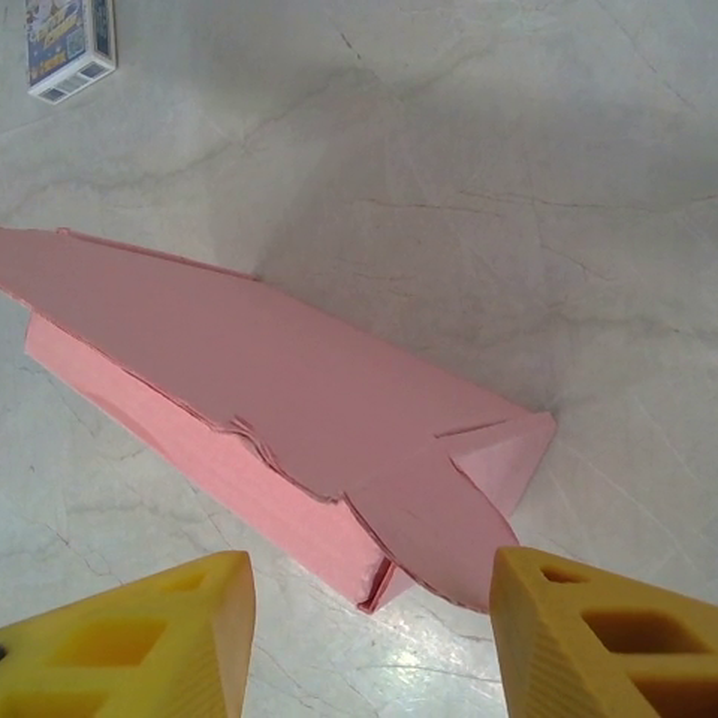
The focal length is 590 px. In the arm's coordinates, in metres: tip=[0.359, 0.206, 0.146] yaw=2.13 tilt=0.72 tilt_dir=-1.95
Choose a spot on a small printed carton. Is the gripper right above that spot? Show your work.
Small printed carton: at (69, 47)
Where the gripper would land: (541, 491)
Gap right in the image: about -0.248 m
Gap up in the image: about 0.240 m
Image right, in the arm's axes = (cos(yaw), sin(yaw)) = (cos(2.13), sin(2.13)) = (-0.531, 0.848)
Image up, in the arm's axes = (-sin(yaw), cos(yaw)) = (-0.848, -0.531)
Move = gap right * image right + gap up * image up = -0.248 * (-0.531, 0.848) + 0.240 * (-0.848, -0.531) = (-0.072, -0.338) m
Target = tip + move = (0.359, 0.206) + (-0.072, -0.338) = (0.287, -0.132) m
Length of the move = sqrt((-0.072)^2 + (-0.338)^2) = 0.346 m
Lined up (within 0.02 m)? 0.346 >= 0.02, so no
